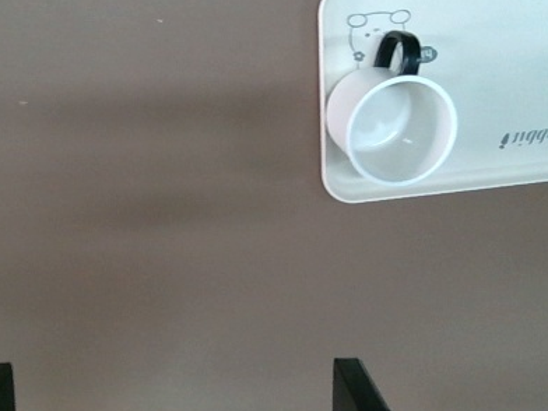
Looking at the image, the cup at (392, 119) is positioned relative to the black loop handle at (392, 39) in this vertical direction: down.
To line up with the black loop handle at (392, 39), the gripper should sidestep right.
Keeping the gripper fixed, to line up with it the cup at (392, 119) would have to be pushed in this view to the left.
